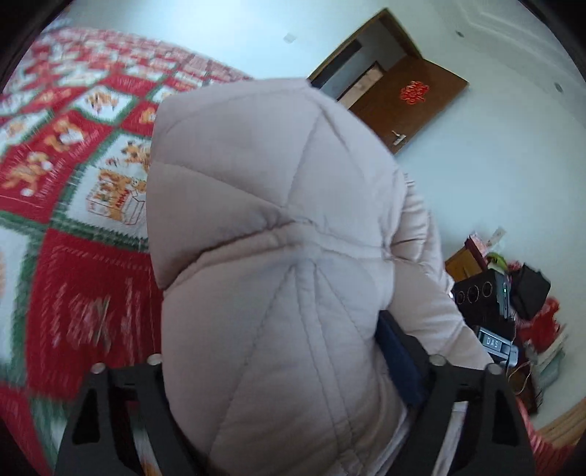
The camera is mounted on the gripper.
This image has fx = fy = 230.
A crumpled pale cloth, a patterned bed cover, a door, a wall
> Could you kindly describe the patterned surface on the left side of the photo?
It is a red, green and white checked fabric with cartoon animal pictures on it.
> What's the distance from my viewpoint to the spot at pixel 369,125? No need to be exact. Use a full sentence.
The z-distance from the camera to the spot at pixel 369,125 is 207 centimeters.
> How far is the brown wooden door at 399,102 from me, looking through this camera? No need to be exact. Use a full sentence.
The brown wooden door at 399,102 sits 179 centimeters from the camera.
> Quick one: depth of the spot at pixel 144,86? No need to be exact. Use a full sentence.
Relative to the camera, the spot at pixel 144,86 sits at a depth of 23 centimeters.
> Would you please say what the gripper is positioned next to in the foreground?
The gripper is right next to a large, pale, crumpled piece of fabric.
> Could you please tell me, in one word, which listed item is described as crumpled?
Cloth
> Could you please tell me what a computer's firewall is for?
Blocking unwanted network traffic
